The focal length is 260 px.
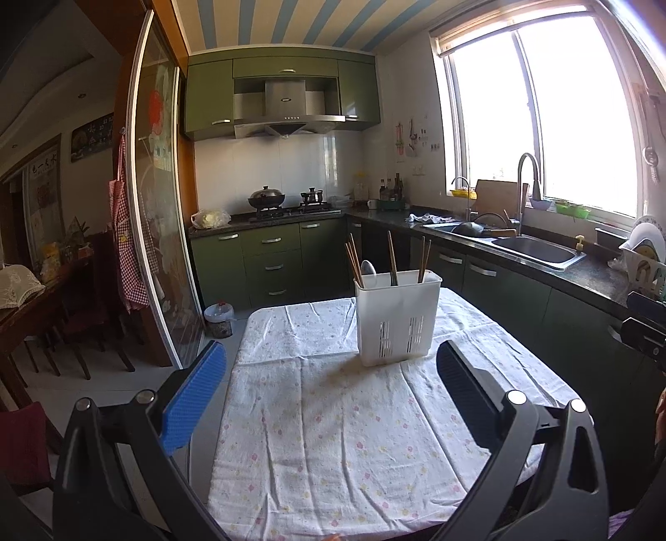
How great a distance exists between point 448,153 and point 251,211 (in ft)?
5.988

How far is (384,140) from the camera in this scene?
2196 mm

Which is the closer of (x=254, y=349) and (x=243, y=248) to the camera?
(x=254, y=349)

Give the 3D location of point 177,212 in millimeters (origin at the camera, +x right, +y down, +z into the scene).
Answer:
(-1100, -434, 1567)

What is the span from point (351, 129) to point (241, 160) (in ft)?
3.864

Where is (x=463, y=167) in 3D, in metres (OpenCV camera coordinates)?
(0.974, -0.779, 1.590)

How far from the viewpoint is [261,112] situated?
6.768ft

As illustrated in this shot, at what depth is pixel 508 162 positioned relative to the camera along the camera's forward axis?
3.945 ft

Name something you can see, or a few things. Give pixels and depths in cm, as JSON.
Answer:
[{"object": "shiny metal spoon", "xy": [369, 269], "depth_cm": 44.7}, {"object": "floral tablecloth", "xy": [333, 437], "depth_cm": 30.1}]

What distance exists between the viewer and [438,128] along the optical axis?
1.565 m

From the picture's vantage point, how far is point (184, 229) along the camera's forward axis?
5.508 ft

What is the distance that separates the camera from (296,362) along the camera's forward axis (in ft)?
1.534

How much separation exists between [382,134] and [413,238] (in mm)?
1478

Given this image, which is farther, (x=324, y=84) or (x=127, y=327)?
(x=324, y=84)

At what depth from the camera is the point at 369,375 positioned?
41.9 cm

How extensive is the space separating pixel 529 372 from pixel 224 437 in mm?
532

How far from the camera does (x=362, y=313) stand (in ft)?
1.334

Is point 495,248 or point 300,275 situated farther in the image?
point 300,275
